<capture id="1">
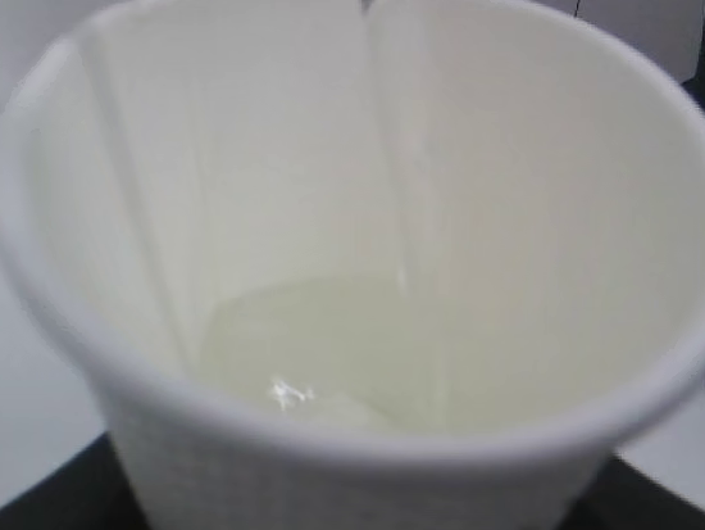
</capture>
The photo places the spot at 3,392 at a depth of 34.9 centimetres.
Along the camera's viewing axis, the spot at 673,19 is 92.3 centimetres out.
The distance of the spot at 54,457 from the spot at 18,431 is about 3.0 centimetres.
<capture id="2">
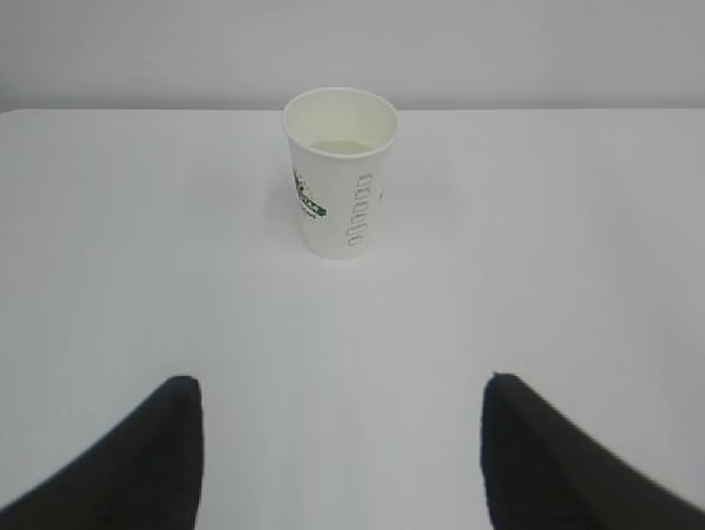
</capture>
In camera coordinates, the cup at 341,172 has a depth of 43.3 centimetres.
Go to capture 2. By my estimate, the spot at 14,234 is 52.2 centimetres from the camera.
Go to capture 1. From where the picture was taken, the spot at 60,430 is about 33.2 centimetres away.
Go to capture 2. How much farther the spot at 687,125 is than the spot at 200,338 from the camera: 20.9 centimetres.
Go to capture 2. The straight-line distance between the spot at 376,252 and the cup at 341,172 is 10.6 centimetres.
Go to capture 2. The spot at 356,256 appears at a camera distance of 51.8 centimetres.
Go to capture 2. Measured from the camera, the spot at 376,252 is 52.1 centimetres away.
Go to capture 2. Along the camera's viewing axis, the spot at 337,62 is 65.4 centimetres out.
